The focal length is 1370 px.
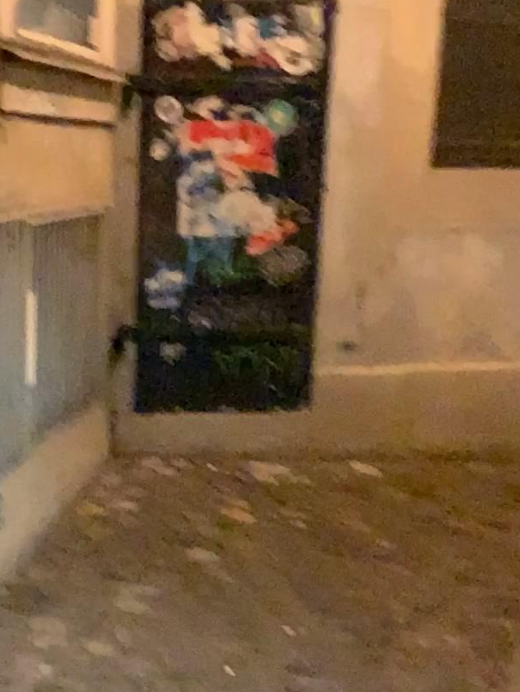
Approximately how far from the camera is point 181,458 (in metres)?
4.22

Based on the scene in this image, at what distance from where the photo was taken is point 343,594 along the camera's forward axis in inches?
134

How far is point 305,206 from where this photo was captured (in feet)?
14.0

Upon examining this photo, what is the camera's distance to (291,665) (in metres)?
2.97

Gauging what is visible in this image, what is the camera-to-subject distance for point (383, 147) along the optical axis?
4.30 m

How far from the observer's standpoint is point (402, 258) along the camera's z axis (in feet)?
14.3

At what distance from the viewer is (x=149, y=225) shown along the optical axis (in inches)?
164

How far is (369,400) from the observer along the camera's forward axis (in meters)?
4.41

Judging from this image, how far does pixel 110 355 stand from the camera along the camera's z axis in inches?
160
